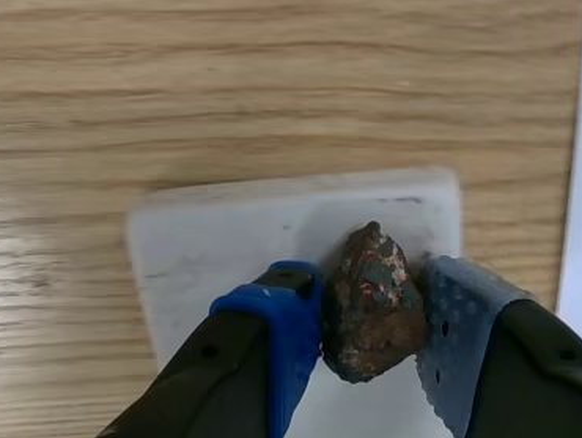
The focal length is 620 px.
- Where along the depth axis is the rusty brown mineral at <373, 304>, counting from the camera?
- I'd say 4.6 in.
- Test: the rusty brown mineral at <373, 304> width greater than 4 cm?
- no
